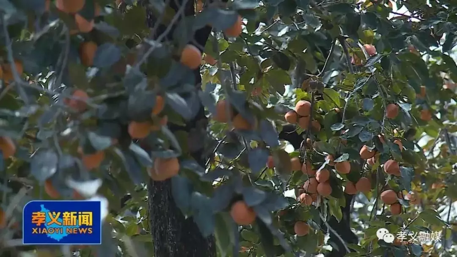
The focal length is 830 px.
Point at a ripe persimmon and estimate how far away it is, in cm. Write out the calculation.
Location: (164, 169)
Endpoints: (149, 175), (178, 163)
Apparent size = √((178 - 149)² + (175 - 163)²) = 31 px
Actual size ≈ 6.4 cm
Depth = focal length · actual size / apparent size = 830 · 6.4 / 31 = 171.4 cm
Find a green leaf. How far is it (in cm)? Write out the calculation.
Location: (203, 213)
Endpoints: (196, 192), (209, 235)
Apparent size = √((209 - 196)² + (235 - 192)²) = 45 px
Actual size ≈ 8.9 cm
Depth = focal length · actual size / apparent size = 830 · 8.9 / 45 = 164.2 cm
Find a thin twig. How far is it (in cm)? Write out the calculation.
Location: (328, 58)
Endpoints: (319, 76), (336, 39)
Apparent size = √((336 - 319)² + (76 - 39)²) = 41 px
Actual size ≈ 13.7 cm
Depth = focal length · actual size / apparent size = 830 · 13.7 / 41 = 277.3 cm
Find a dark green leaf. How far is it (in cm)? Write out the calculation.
Location: (181, 192)
Endpoints: (178, 175), (185, 212)
Apparent size = √((185 - 178)² + (212 - 175)²) = 38 px
Actual size ≈ 7.6 cm
Depth = focal length · actual size / apparent size = 830 · 7.6 / 38 = 166.0 cm
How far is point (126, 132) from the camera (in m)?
1.671
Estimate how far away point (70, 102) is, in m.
1.624
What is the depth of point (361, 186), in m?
2.729
